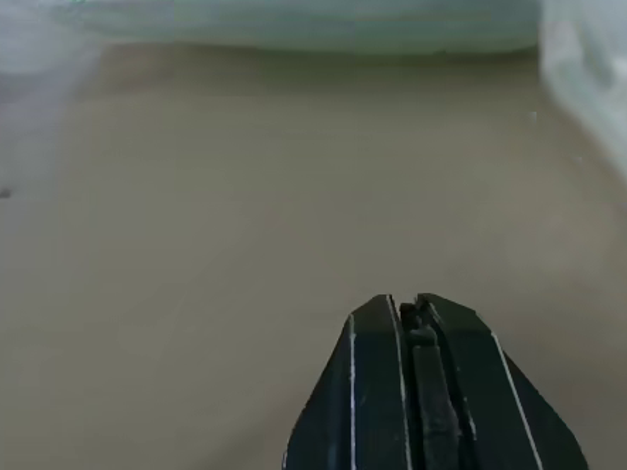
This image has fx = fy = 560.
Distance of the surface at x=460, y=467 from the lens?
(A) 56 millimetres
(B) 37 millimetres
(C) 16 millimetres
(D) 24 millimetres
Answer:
A
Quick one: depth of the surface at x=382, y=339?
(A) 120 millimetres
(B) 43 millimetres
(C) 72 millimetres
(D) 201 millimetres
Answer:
C
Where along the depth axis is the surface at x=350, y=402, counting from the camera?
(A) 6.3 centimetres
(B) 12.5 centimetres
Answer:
A
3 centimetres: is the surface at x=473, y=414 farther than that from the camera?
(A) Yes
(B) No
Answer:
A
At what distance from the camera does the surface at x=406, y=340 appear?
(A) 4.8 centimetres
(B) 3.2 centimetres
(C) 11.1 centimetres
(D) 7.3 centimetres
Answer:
D
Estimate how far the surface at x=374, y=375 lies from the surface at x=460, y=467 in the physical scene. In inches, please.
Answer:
0.6 inches
